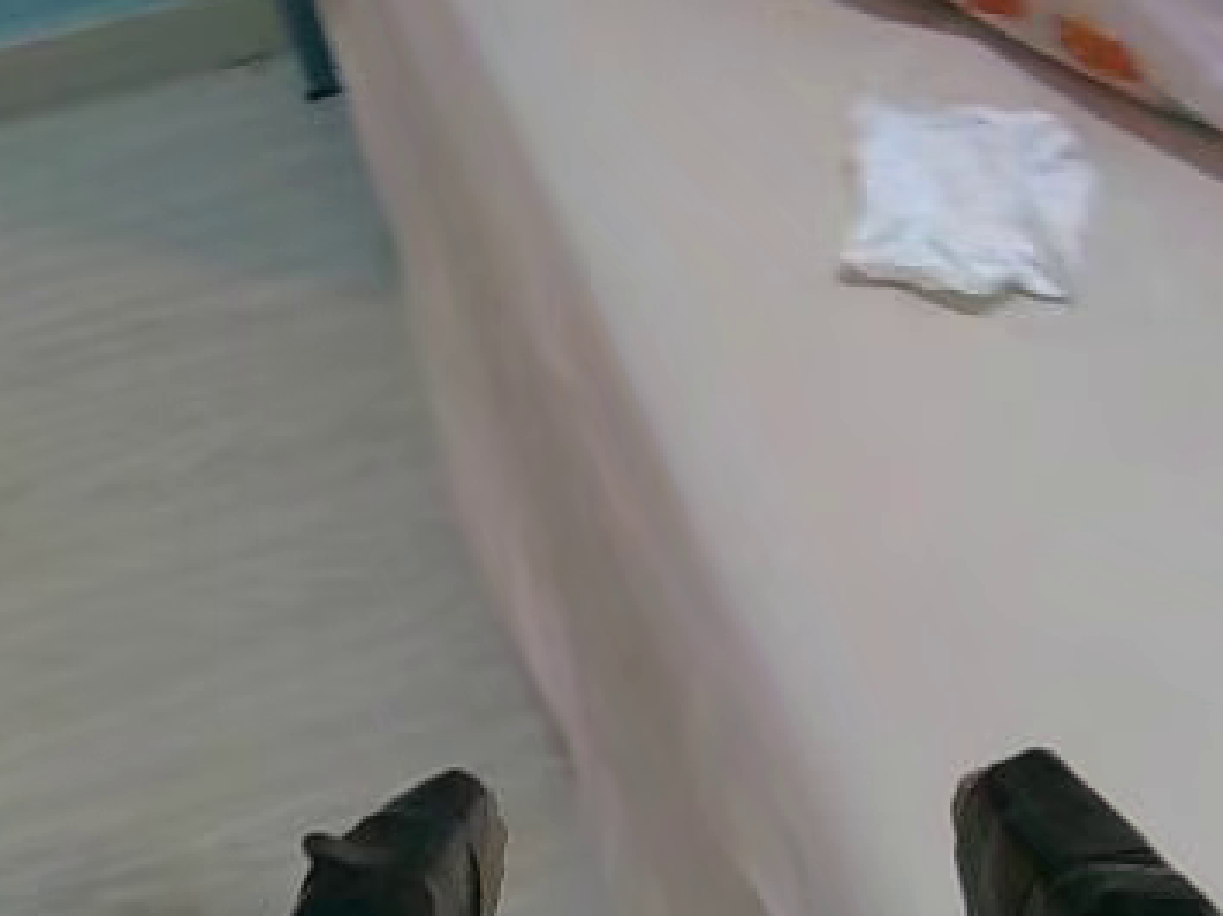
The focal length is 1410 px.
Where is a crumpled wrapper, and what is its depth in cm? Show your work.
Location: (962, 202)
Edges: (854, 191), (1091, 215)
Size in pixels = sqrt((1091 - 854)^2 + (215 - 191)^2) = 238 px
Real size ≈ 6.9 cm
Distance = focal length * real size / size in pixels = 1410 * 6.9 / 238 = 40.9 cm
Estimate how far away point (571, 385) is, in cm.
43.4
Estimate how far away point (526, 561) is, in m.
0.539
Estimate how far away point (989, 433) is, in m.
0.376
